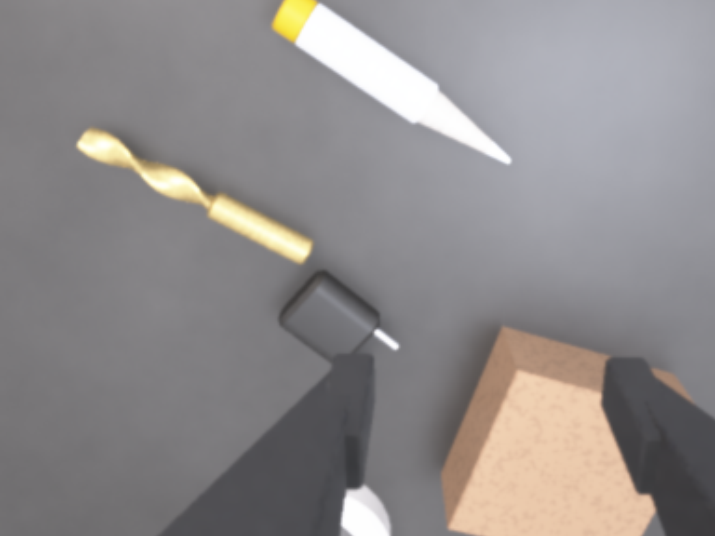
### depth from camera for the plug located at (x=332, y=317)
0.35 metres.

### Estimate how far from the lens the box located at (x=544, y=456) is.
The camera is 0.35 metres from the box located at (x=544, y=456).

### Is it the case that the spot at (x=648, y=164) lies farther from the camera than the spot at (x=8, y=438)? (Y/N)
N.

